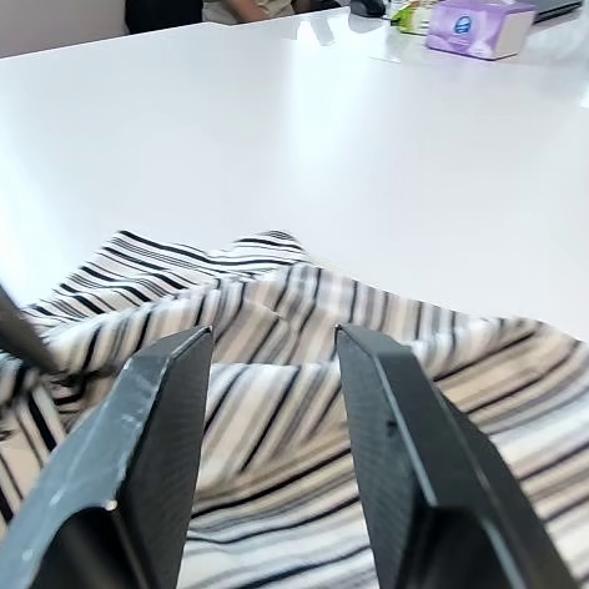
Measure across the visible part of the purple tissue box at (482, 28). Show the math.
True size: about 15.2 cm
Edge pixels: (430, 23), (526, 33)
Size in the image = sqrt((526 - 430)^2 + (33 - 23)^2) = 97 px
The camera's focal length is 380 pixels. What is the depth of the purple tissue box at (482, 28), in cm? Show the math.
Depth = focal length * true size / size in the image = 380 * 15.2 / 97 = 59.5 cm
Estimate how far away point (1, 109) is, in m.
0.449
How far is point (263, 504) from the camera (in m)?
0.144
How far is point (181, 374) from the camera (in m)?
0.076
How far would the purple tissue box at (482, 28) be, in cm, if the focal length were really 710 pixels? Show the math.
Depth = focal length * true size / size in the image = 710 * 15.2 / 97 = 111.3 cm
